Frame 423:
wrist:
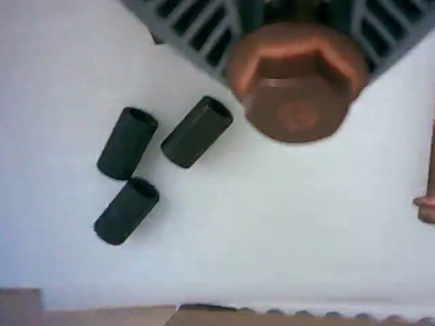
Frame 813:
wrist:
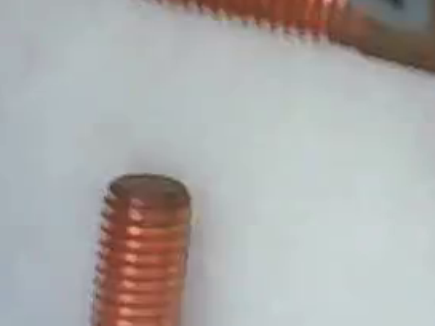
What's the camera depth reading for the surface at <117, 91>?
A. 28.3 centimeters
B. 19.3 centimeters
B
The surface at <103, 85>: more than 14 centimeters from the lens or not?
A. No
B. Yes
B
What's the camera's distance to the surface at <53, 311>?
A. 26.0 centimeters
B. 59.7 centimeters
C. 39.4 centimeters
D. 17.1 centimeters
D
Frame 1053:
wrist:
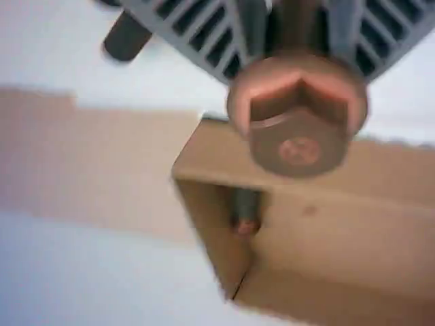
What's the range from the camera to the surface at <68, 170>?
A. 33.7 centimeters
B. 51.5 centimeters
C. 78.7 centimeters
A
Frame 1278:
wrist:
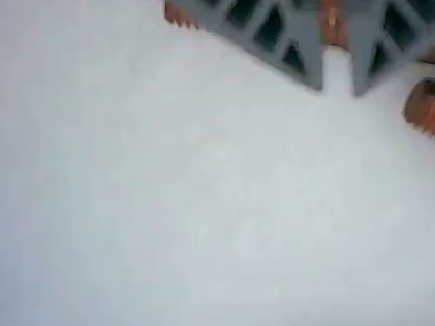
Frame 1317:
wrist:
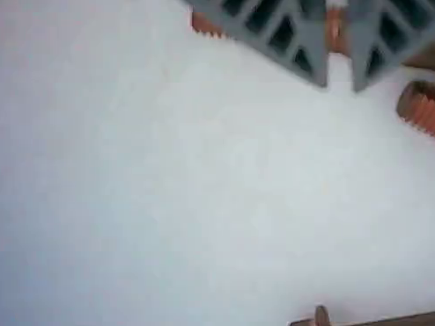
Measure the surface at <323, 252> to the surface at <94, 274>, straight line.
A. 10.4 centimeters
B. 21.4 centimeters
A
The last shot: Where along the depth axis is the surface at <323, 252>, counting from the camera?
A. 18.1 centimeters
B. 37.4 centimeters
A
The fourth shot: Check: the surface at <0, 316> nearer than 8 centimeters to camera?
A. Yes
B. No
B
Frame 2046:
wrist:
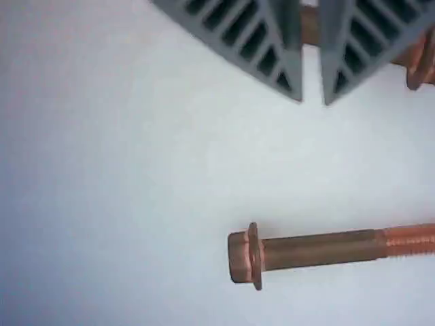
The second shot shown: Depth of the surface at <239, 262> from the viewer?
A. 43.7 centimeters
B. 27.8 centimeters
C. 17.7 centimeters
C
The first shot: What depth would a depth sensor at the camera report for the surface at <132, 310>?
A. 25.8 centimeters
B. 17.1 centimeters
A
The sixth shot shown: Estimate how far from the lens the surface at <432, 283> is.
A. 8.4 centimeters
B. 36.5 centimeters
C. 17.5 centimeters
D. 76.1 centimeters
C
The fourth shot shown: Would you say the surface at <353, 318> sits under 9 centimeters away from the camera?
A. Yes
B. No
B
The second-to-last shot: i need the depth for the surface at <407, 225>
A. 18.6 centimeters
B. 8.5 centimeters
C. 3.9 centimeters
A
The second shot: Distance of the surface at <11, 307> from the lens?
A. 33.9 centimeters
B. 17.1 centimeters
B
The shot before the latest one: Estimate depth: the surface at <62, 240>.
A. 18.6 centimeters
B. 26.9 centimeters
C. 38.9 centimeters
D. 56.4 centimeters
A
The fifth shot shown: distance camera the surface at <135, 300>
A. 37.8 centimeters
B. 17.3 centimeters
B
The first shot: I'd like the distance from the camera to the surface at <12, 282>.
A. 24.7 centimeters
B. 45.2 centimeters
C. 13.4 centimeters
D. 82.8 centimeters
A
